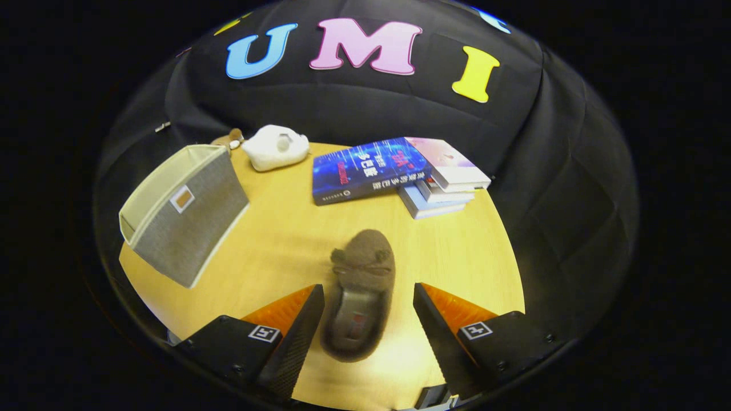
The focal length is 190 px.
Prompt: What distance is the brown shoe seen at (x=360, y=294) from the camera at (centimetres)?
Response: Approximately 20.8 centimetres.

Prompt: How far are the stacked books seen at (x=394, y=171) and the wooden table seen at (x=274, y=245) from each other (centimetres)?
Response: About 30.0 centimetres.

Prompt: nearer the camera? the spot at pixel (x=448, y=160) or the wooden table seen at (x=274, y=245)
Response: Closer: the wooden table seen at (x=274, y=245)

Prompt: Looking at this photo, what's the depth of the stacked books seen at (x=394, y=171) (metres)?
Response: It's 0.390 metres away.

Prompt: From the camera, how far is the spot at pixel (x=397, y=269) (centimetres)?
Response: Maybe 31.4 centimetres.

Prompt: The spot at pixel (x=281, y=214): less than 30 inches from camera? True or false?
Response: True.

